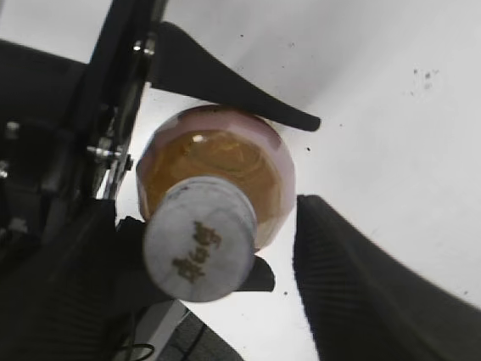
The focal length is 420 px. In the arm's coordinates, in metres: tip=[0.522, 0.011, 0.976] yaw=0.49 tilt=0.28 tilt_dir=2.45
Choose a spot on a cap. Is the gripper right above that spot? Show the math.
Cap: at (198, 249)
Spot straight below the gripper: (207, 228)
Gap right in the image ≈ -0.001 m
Gap up in the image ≈ 0.003 m
Image right, in the arm's axes = (cos(yaw), sin(yaw)) = (cos(0.49), sin(0.49)) = (0.882, 0.471)
Image up, in the arm's axes = (-sin(yaw), cos(yaw)) = (-0.471, 0.882)
Move = gap right × image right + gap up × image up = -0.001 × (0.882, 0.471) + 0.003 × (-0.471, 0.882) = (-0.002, 0.002) m
New position = tip + move = (0.522, 0.011) + (-0.002, 0.002) = (0.520, 0.013) m
Length of the move = √((-0.002)² + 0.002²) = 0.003 m
Lined up (within 0.02 m)? 0.003 < 0.02, so yes
